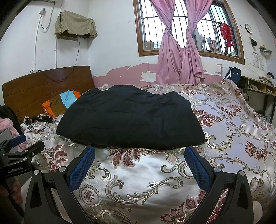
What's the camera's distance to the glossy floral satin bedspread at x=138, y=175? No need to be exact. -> about 22 cm
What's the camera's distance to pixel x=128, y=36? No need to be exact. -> about 130 cm
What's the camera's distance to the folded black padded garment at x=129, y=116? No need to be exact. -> about 31 cm
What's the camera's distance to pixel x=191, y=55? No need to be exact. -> about 114 cm
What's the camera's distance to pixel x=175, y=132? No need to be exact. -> about 28 cm
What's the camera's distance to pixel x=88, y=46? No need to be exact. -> about 152 cm
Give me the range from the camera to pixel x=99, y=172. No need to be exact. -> about 25 cm
